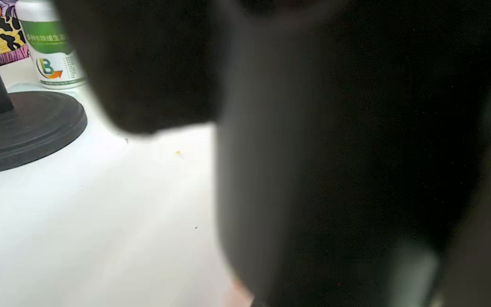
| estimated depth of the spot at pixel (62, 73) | 396 mm. |
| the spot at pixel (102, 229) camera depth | 225 mm. |
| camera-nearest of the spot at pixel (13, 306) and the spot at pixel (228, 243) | The spot at pixel (228, 243). |
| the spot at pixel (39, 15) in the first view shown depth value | 364 mm. |
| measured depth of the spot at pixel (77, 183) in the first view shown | 264 mm. |
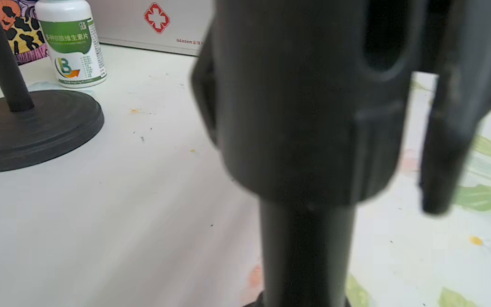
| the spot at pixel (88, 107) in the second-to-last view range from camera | 366 mm. |
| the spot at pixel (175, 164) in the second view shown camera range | 280 mm. |
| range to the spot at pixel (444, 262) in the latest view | 177 mm. |
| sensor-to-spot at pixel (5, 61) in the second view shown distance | 298 mm. |
